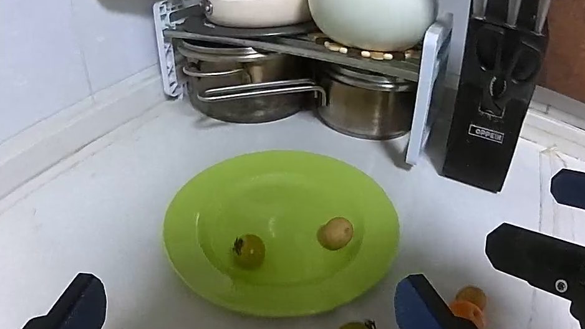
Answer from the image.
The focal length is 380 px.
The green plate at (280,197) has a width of 213 mm.
